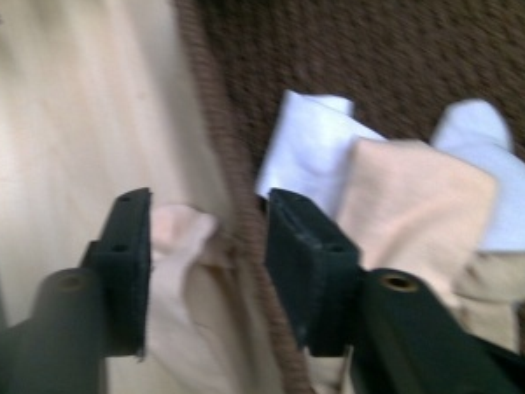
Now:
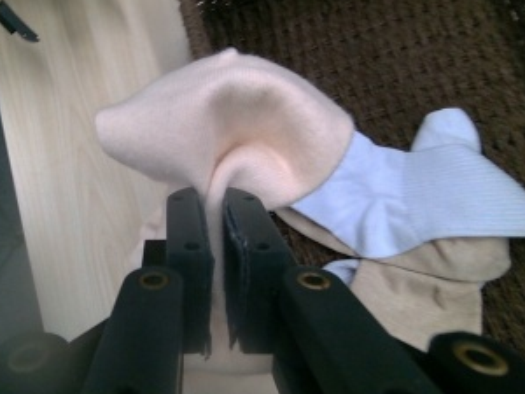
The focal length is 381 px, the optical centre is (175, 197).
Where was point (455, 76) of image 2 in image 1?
[479, 63]
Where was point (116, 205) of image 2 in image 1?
[96, 215]
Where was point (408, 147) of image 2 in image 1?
[428, 146]
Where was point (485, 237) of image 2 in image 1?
[521, 251]
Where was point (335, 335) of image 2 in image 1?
on the gripper
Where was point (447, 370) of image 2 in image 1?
on the gripper
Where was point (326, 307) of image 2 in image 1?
on the gripper
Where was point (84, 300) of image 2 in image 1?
hidden
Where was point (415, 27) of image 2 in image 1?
[433, 7]
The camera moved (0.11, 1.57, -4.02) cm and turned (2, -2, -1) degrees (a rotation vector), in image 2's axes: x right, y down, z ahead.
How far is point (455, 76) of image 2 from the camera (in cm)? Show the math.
Match in image 1: (479, 63)
Lens distortion: small
With the camera's turn undone = (479, 63) rotated by (-2, 2, 1) degrees = (500, 80)
Disparity in x = 500 - 455 = 45 px
Pixels from centre = 500 - 175 = 325 px
Depth = (focal length · move right - pixels from centre · move ahead) / disparity = (381 · 0.11 - 325 · (-4.02)) / 45 = (41.91 - (-1306.5)) / 45 = 1348.41 / 45 = 30.0 cm
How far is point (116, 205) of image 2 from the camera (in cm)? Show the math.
Match in image 1: (96, 215)
Lens distortion: small
With the camera's turn undone = (96, 215) rotated by (-2, 2, 1) degrees = (109, 227)
Disparity in y = 227 - 205 = 22 px
Pixels from centre = 227 - 197 = 30 px
Depth = (focal length · move down - pixels from centre · move ahead) / disparity = (381 · 1.57 - 30 · (-4.02)) / 22 = (598.17 - (-120.6)) / 22 = 718.77 / 22 = 32.7 cm
